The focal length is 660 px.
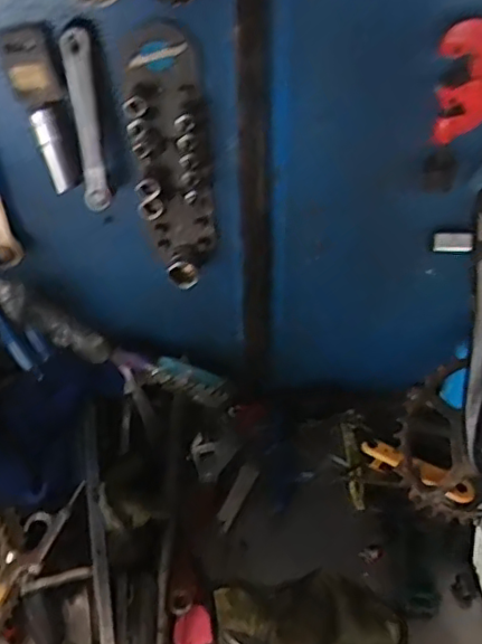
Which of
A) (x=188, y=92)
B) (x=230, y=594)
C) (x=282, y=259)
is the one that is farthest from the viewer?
(x=282, y=259)

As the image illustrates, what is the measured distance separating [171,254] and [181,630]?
1.255 feet

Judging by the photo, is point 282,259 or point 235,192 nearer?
point 235,192

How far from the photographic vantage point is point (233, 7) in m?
0.543

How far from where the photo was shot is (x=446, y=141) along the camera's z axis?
61.6cm

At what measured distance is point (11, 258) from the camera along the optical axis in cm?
70.4

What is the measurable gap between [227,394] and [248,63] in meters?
0.405

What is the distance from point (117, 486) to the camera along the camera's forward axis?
25.92 inches

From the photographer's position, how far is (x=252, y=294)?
2.486 feet

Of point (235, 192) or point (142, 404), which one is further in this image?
point (142, 404)

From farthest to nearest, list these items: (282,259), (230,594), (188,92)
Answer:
1. (282,259)
2. (230,594)
3. (188,92)

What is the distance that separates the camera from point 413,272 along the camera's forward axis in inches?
28.90

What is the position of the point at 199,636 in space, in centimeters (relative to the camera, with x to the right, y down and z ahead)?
(-4.1, 30.9, 64.3)

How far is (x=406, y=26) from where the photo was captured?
0.566 metres

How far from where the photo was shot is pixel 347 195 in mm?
705

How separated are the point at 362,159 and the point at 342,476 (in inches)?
14.17

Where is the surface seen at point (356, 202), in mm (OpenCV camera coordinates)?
(121, -125, 706)

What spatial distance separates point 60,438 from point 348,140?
43.6cm

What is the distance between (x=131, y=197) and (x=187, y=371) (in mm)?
245

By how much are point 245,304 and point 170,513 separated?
246 millimetres

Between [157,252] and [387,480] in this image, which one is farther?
[387,480]

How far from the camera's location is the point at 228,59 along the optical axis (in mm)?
577

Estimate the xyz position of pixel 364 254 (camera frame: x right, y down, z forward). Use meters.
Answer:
(0.136, -0.075, 0.742)
